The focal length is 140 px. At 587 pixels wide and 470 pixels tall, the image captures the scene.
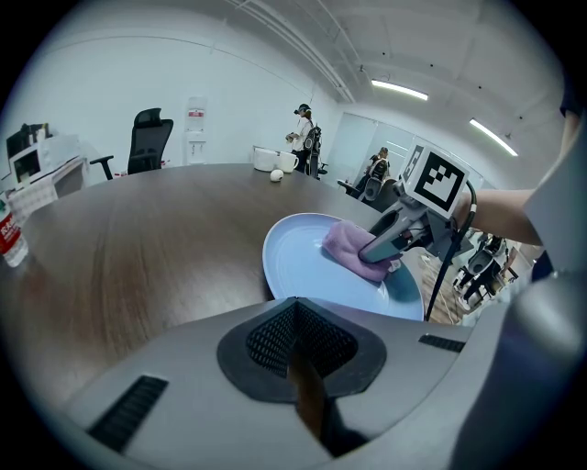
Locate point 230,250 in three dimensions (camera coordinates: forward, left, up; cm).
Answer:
(18.6, 9.3, -2.5)

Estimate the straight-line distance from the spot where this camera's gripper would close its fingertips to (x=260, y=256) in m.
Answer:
0.104

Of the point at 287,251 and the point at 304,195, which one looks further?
the point at 304,195

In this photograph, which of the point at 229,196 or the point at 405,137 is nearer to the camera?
the point at 229,196

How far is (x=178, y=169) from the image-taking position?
38.9 centimetres

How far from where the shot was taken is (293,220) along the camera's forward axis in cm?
24.4

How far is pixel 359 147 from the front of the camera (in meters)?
3.886

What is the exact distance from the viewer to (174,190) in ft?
0.893

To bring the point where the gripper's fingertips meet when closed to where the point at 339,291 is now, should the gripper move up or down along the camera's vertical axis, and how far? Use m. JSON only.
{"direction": "down", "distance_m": 0.025}

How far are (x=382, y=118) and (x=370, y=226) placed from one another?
5.639 meters

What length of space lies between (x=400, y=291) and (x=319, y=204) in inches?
12.76

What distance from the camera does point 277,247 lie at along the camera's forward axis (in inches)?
7.70

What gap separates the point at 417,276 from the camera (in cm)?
25.5

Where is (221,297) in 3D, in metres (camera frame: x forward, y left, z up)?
(0.129, 0.079, -0.070)

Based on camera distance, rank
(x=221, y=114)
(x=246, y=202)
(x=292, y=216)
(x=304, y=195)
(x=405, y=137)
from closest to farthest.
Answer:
(x=292, y=216) < (x=246, y=202) < (x=304, y=195) < (x=221, y=114) < (x=405, y=137)

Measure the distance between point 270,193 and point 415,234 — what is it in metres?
0.360

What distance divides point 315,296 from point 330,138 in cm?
564.8

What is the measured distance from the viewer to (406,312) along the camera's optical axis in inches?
5.83

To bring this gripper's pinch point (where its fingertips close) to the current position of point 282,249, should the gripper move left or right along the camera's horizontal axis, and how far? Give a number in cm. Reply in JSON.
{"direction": "left", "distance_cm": 2.8}

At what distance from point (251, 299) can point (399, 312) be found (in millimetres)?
199

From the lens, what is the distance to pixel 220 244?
0.617 feet

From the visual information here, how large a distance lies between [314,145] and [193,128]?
2.020m

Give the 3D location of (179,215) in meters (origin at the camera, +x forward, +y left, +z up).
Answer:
(0.210, 0.213, 0.032)

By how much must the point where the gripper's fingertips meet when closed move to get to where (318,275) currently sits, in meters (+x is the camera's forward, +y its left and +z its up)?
(0.076, -0.024, -0.007)

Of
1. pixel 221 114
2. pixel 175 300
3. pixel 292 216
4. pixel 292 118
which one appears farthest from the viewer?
pixel 292 118

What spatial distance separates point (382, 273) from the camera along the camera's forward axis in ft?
0.651

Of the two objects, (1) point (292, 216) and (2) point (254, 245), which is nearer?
(2) point (254, 245)
